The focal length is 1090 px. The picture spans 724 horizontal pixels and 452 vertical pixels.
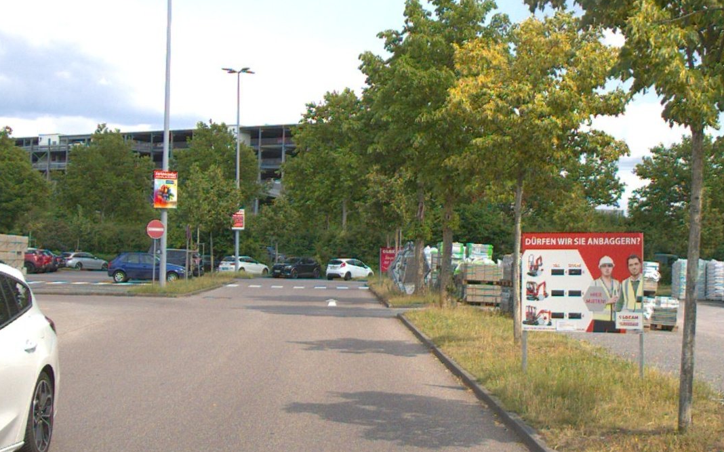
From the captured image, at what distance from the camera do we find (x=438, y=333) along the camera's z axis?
19513 mm

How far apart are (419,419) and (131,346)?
8800 millimetres

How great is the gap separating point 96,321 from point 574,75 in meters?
12.5

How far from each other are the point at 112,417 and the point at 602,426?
4.44m

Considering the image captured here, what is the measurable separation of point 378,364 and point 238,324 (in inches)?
360

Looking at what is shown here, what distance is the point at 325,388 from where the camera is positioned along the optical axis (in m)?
12.5

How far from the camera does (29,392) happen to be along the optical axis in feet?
24.4

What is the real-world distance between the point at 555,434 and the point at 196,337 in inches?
471

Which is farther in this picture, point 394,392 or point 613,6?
point 394,392

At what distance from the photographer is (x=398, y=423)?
9949mm

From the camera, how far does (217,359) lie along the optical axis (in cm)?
1587

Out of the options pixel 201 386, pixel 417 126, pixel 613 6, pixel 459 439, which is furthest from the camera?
pixel 417 126

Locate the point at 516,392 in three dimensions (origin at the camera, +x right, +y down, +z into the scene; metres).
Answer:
(1.53, 1.56, 10.79)

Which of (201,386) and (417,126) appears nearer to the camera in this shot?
(201,386)

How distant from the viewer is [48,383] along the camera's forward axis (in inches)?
306

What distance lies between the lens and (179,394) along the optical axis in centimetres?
1183

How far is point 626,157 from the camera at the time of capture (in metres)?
16.1

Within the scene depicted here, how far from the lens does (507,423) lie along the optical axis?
391 inches

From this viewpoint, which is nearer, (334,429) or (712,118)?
(712,118)

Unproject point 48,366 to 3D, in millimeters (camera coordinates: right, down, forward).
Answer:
(-2249, 961, 7834)

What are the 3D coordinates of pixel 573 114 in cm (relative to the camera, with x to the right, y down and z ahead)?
(299, -151, 1550)

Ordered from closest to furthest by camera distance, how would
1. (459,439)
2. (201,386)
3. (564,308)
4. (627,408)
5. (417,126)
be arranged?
(459,439) < (627,408) < (564,308) < (201,386) < (417,126)

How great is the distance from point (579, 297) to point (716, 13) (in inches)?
169
